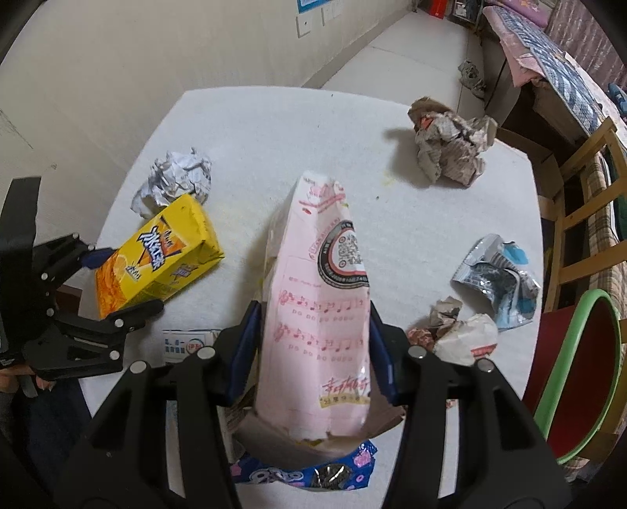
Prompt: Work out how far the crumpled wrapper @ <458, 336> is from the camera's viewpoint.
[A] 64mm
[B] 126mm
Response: [B] 126mm

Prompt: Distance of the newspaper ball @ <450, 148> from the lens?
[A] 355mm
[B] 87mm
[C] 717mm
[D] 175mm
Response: [D] 175mm

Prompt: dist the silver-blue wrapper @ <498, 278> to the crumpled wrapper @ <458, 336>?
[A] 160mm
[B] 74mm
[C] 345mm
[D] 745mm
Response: [B] 74mm

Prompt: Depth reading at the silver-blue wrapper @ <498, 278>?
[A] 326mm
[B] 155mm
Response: [B] 155mm

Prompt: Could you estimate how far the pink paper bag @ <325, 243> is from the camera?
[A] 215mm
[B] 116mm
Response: [B] 116mm

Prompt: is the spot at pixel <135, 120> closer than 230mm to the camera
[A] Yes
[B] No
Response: [B] No

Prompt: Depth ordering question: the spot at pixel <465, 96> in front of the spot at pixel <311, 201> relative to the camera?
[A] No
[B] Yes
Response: [A] No

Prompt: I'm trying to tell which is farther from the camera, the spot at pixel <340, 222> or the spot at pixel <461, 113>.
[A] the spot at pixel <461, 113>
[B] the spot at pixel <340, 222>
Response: [A] the spot at pixel <461, 113>

